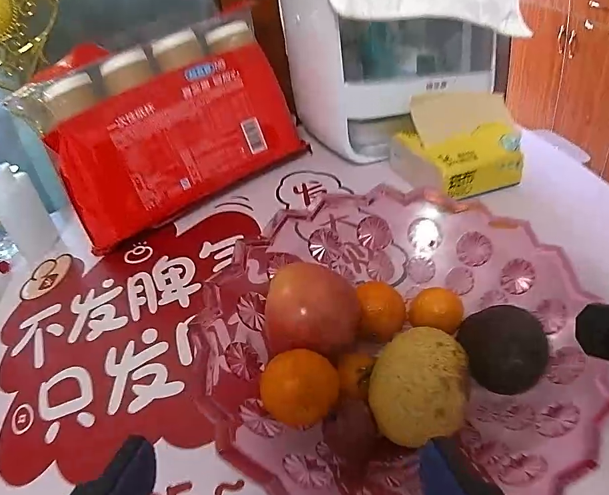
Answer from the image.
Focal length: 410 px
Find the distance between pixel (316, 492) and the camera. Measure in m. 0.169
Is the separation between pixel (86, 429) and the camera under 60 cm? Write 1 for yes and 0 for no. 1
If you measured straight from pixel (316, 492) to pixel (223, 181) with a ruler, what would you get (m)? 0.368
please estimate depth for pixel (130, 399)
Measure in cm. 28.4
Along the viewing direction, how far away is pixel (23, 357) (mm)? 327
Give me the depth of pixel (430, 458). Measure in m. 0.098
